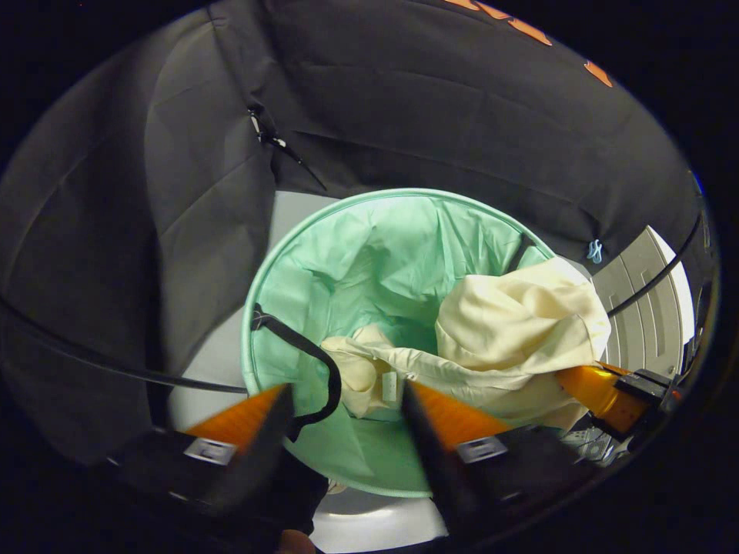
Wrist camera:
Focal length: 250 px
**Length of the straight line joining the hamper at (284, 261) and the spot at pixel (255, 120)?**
0.862m

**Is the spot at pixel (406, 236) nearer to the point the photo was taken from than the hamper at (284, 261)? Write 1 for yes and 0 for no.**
0

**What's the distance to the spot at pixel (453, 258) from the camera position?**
0.389m

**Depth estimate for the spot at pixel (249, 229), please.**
0.741m

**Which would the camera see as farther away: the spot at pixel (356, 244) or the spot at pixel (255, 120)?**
The spot at pixel (255, 120)

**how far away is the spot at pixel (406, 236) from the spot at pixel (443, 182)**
0.662m

